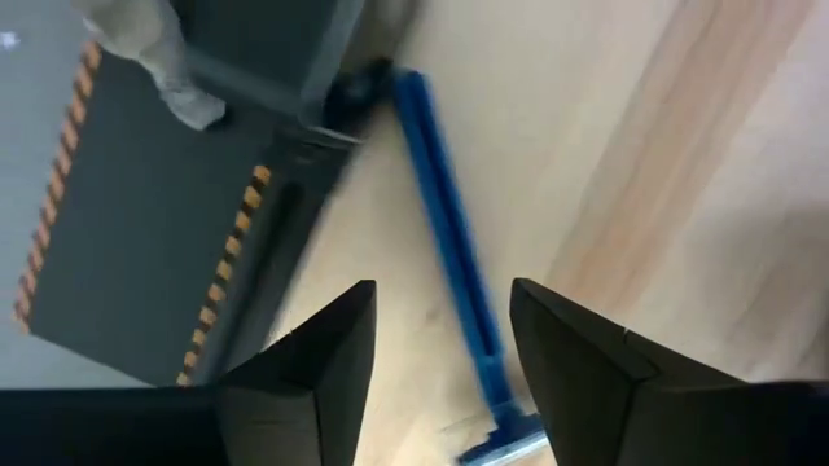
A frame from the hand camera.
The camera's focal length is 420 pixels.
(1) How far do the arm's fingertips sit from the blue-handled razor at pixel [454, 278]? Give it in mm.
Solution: 13mm
